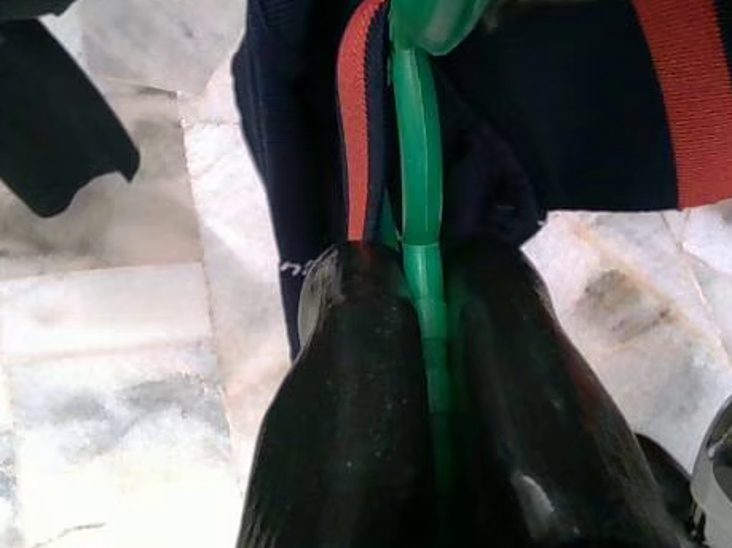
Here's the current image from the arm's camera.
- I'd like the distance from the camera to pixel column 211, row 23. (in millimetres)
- around 995 mm
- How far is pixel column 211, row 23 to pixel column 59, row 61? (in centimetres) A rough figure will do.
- around 40 cm
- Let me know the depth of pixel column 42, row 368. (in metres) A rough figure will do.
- around 0.86 m
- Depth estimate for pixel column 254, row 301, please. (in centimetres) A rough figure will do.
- around 86 cm
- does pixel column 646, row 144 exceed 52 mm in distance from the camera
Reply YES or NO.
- YES
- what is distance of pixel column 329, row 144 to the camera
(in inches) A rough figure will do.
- around 5 in
